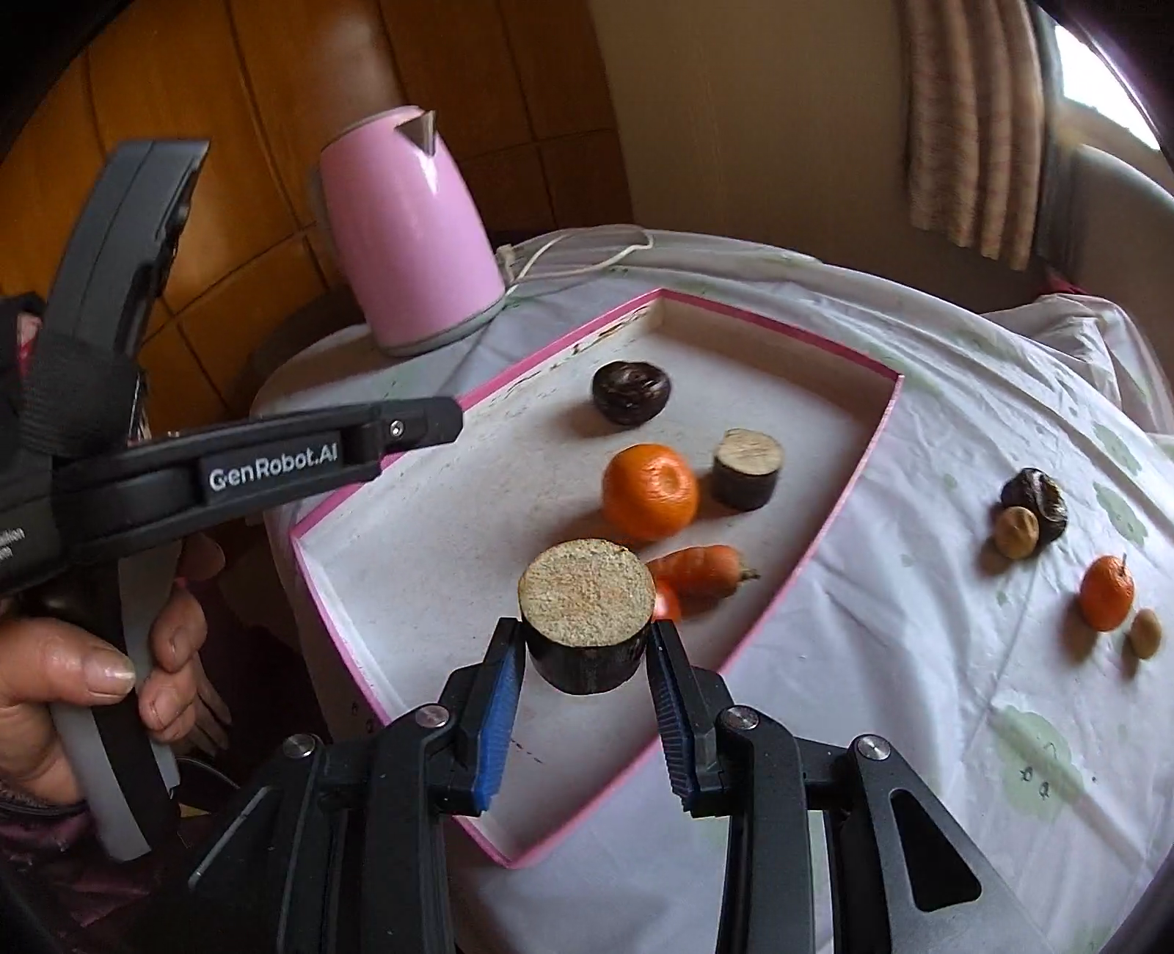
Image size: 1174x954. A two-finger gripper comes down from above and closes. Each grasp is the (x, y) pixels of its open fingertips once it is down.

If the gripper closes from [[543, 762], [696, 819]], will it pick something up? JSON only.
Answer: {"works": true}

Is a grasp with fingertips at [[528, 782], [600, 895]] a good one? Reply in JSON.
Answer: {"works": true}

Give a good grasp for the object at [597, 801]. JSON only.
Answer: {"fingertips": [[566, 781], [611, 859]]}

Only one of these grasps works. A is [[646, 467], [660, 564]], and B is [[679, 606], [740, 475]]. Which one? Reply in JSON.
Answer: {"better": "A", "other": "misses"}

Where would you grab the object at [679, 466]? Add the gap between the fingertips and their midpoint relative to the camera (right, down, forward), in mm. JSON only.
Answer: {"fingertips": [[611, 577], [688, 457]], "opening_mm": 74, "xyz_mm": [30, 0, 194]}

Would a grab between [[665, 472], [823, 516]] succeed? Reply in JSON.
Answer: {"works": false, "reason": "blocked"}

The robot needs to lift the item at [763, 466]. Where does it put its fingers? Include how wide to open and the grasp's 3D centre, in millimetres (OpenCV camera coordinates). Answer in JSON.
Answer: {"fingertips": [[706, 461], [790, 496]], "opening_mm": 44, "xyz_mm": [76, -16, 201]}

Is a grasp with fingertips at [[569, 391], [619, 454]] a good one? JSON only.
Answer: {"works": false, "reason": "slips"}

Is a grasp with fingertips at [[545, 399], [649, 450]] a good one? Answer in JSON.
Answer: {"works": false, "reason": "slips"}

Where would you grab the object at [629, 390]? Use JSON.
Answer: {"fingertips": [[575, 408], [689, 398]]}

